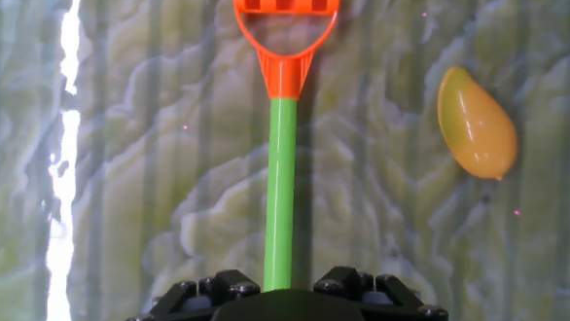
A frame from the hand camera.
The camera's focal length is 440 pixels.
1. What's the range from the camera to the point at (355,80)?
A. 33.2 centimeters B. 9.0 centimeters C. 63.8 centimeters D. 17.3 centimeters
A
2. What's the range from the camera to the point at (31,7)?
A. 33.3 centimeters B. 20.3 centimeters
A
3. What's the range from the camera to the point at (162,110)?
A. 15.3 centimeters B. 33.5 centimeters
B
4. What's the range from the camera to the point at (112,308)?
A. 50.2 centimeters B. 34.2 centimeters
B
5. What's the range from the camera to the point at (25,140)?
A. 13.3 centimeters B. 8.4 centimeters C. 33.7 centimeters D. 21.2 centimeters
C
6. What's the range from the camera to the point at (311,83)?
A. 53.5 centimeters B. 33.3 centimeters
B
